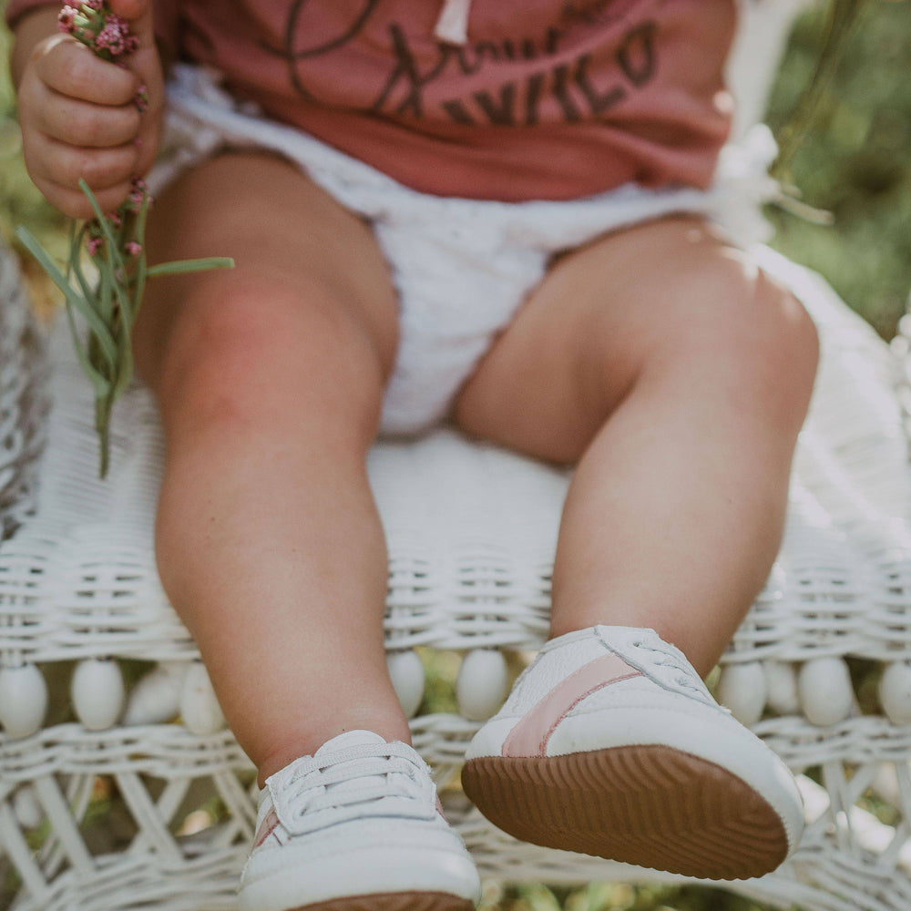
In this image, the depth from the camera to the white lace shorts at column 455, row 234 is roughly 0.624 m.
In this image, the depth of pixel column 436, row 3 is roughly 0.610 m.
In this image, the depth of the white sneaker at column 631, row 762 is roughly 0.431 m.
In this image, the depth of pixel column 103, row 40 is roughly 0.488 m.
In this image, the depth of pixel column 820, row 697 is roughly 0.539 m.
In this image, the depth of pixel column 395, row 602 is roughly 0.525 m.
